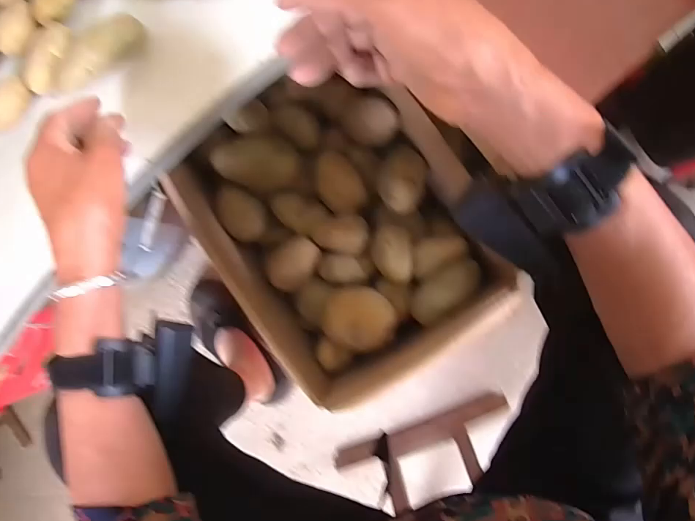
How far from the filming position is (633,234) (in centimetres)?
19.0

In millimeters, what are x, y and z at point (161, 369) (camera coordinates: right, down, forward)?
(-127, 73, 283)

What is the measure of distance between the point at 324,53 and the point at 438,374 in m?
0.579

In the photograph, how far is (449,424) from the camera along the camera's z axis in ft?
2.328

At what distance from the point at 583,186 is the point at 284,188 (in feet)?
1.318

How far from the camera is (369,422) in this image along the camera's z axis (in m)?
0.714

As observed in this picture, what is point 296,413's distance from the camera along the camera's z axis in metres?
0.724

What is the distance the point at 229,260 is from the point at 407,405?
0.390 metres

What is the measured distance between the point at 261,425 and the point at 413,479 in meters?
0.278

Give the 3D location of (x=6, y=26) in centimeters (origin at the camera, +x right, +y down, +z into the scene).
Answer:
(-34.6, -26.0, 32.0)

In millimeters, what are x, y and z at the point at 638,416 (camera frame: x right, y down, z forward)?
(185, 92, 227)

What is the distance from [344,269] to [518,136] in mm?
367

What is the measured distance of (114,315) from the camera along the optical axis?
0.808 ft

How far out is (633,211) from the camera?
18.7 cm

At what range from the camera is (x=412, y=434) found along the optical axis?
0.716 metres

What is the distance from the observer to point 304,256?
55.3cm

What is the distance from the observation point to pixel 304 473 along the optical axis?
2.389ft

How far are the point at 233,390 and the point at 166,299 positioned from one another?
279 millimetres
